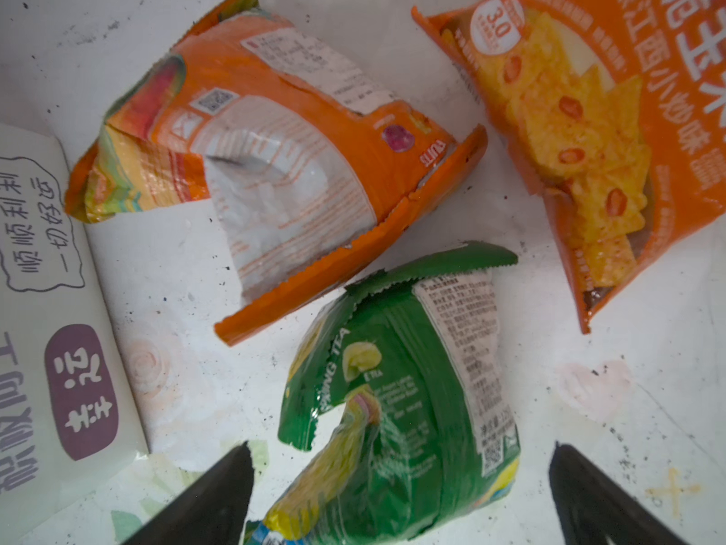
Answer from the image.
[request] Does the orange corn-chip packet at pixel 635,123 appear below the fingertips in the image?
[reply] no
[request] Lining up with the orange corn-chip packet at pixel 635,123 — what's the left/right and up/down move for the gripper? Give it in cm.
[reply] right: 8.8cm, up: 8.8cm
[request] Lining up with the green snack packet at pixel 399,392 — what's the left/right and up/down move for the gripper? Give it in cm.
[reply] right: 0.0cm, up: 2.0cm
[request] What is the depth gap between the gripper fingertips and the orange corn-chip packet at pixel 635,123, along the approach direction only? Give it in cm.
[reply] 6.4cm
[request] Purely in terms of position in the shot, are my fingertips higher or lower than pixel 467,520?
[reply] higher
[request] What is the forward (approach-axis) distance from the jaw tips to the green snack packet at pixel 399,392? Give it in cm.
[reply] 0.8cm
